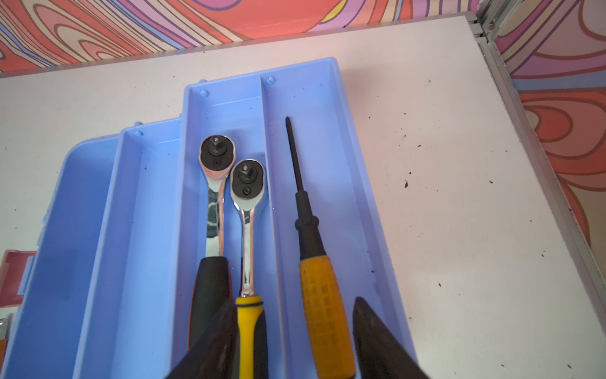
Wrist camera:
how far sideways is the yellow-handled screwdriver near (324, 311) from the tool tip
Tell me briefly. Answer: Looks like 1.8 cm right.
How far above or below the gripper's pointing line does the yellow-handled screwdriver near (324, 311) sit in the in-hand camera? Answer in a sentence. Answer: Jog 1.0 cm down.
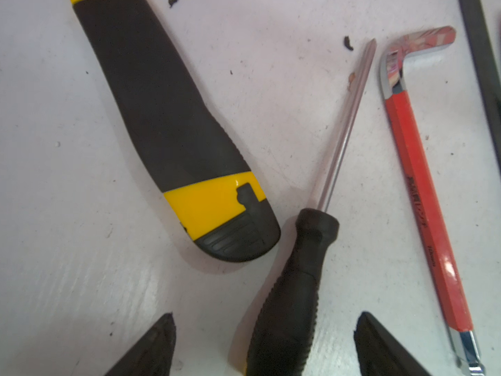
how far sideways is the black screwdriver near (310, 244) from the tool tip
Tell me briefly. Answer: Looks like 2.2 cm right.
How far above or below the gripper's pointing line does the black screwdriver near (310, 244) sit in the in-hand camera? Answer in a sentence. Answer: Jog 2.2 cm up.
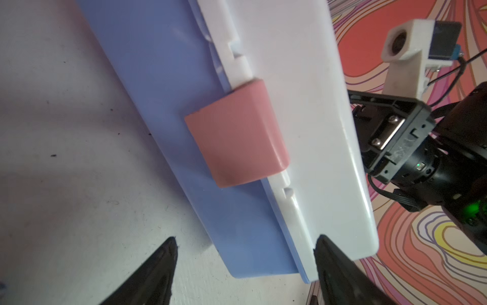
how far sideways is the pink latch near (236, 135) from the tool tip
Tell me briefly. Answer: Looks like 0.3 cm left.
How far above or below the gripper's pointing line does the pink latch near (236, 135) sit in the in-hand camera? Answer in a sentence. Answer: Jog 5.4 cm up.
